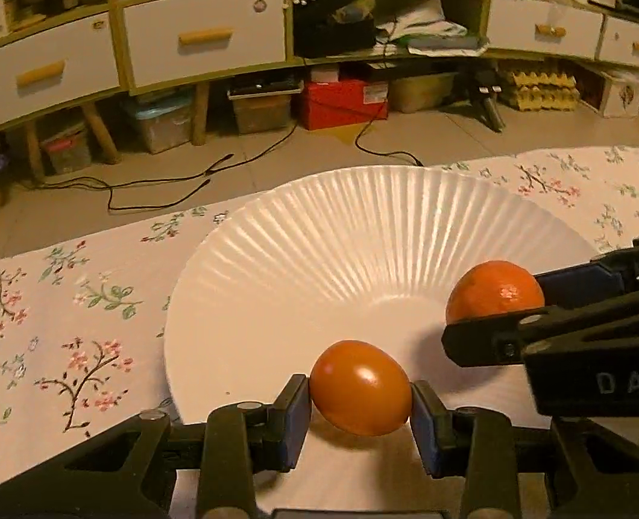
the camera and pixel (210,20) less than 140 centimetres apart?
A. No B. Yes
-> B
Identify whichever of pixel (157,431) and pixel (575,279) lies farther from the camera.
A. pixel (157,431) B. pixel (575,279)
-> B
Using depth, how far is pixel (157,431) from pixel (339,445)?
A. 16 centimetres B. 8 centimetres
-> B
Report the depth value at pixel (427,325).
A. 14 centimetres B. 9 centimetres C. 21 centimetres D. 6 centimetres
-> C
Estimate depth: pixel (505,265).
A. 7 centimetres B. 11 centimetres C. 17 centimetres D. 5 centimetres
-> C
Estimate how far pixel (427,325) lies from pixel (210,20) in the physical scene.
A. 143 centimetres B. 58 centimetres C. 91 centimetres
-> C
